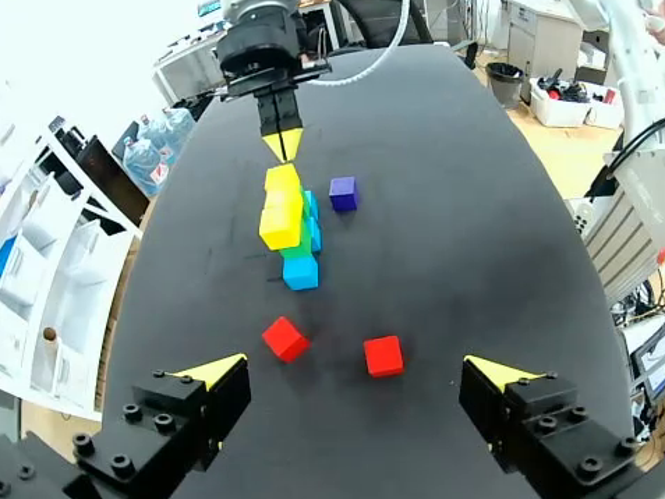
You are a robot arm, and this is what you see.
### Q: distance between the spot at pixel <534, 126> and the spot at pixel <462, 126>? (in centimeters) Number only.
162.6

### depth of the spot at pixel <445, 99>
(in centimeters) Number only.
47.3

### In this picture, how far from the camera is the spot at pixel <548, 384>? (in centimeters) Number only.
6.3

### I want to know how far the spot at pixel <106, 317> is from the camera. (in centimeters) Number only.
121.5

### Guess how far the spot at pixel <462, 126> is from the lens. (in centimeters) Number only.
42.1

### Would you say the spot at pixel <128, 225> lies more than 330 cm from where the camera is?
No

